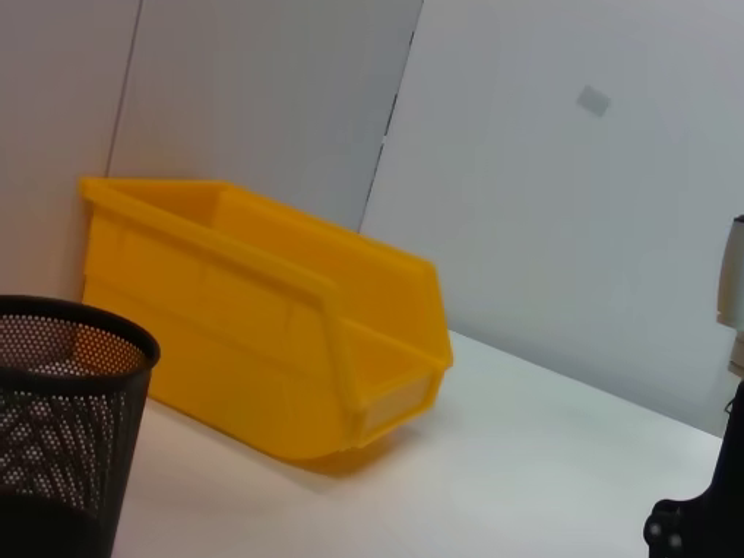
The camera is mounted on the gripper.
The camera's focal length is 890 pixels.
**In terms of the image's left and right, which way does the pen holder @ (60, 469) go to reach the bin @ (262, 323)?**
Right.

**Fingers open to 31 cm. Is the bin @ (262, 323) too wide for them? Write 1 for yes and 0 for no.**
0

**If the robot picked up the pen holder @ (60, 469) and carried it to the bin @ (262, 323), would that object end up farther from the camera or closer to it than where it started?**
Farther.

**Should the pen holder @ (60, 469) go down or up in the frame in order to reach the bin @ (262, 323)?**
Up.

